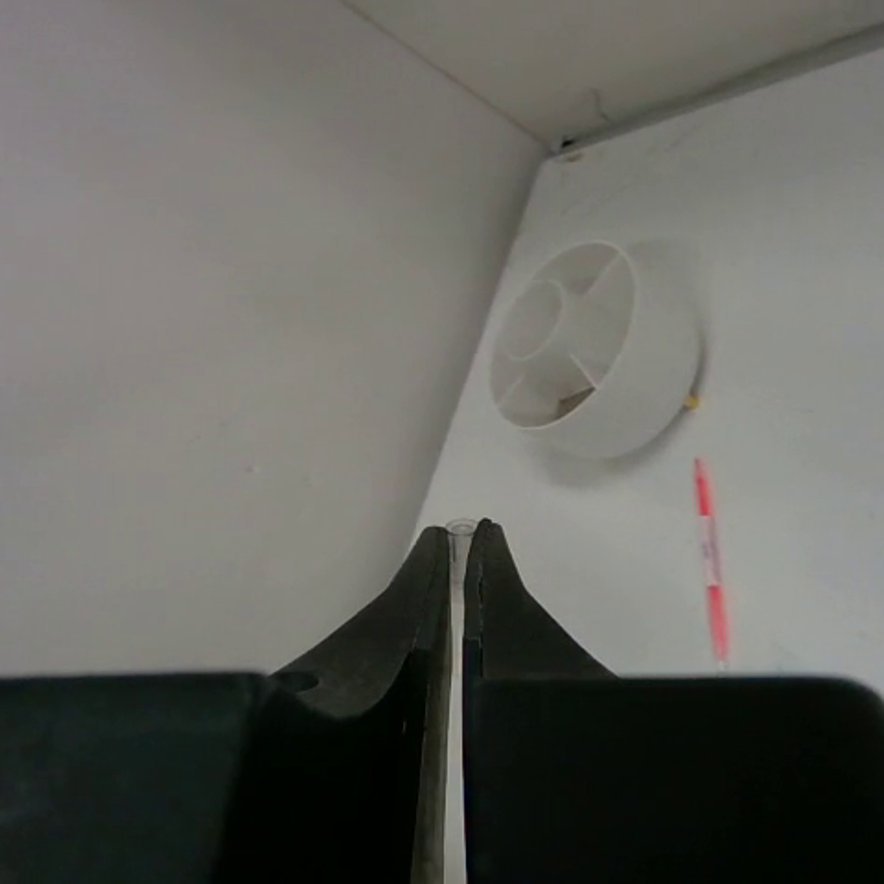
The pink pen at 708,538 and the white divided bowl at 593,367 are 13.8 centimeters apart.
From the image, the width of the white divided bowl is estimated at 14.4 centimeters.
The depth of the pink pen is 47.7 centimeters.
